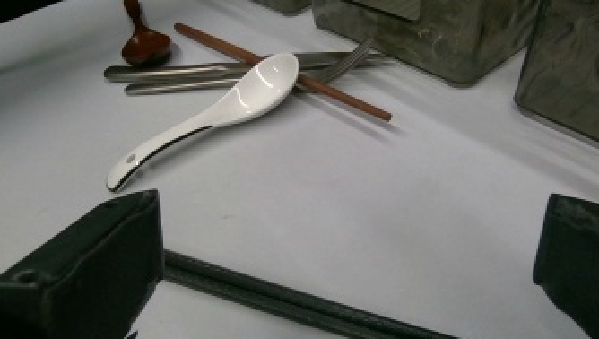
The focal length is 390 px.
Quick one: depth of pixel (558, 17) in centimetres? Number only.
16.7
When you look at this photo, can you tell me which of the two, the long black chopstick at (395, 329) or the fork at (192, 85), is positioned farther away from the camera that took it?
fork
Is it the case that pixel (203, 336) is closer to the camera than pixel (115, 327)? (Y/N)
N
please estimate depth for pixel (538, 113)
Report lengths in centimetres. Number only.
19.8
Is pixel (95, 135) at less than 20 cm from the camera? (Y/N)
N
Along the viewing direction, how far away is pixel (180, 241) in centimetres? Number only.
19.0
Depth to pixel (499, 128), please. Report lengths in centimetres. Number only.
20.1
